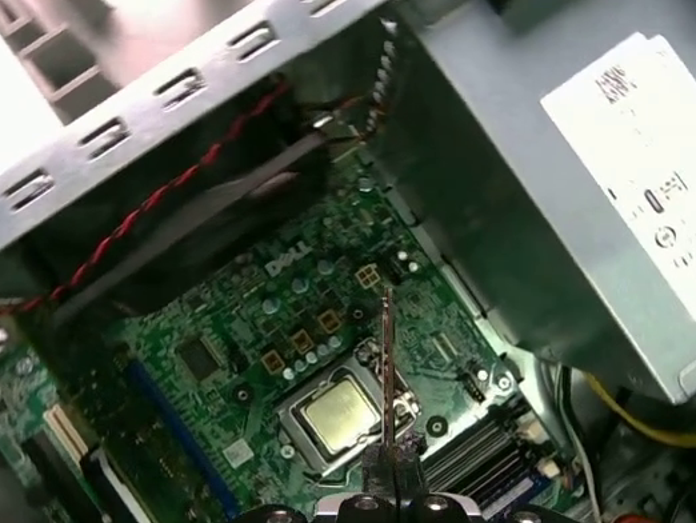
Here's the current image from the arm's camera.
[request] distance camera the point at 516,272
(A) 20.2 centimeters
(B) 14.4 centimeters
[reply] (A)
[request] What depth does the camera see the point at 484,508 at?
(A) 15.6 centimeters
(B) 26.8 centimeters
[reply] (B)
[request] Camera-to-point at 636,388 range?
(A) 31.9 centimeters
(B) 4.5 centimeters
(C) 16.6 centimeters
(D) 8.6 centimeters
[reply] (C)
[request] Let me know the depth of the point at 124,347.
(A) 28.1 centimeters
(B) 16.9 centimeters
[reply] (A)
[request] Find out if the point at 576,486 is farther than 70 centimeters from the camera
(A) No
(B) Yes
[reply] (A)
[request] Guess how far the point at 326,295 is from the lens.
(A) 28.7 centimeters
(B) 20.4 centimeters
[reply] (A)
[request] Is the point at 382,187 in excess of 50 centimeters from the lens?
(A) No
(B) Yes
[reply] (A)
